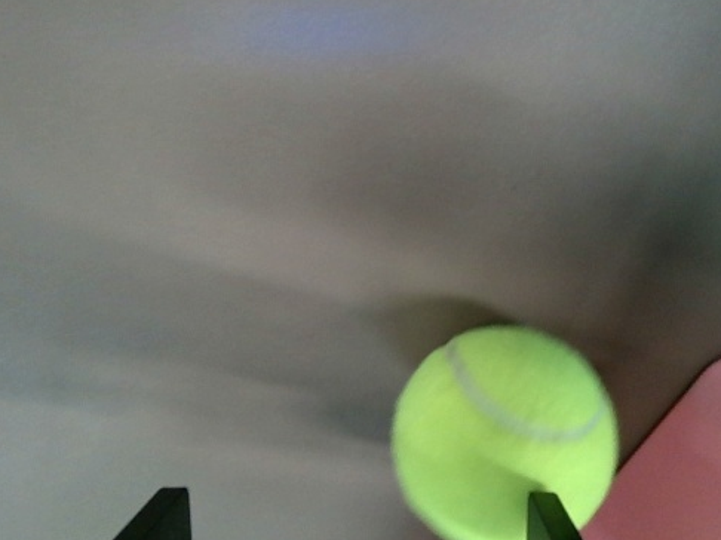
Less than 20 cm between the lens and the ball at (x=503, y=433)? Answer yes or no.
yes
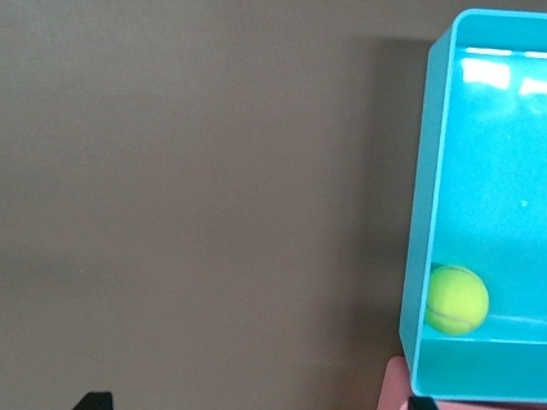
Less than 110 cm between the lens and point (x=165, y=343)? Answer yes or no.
yes
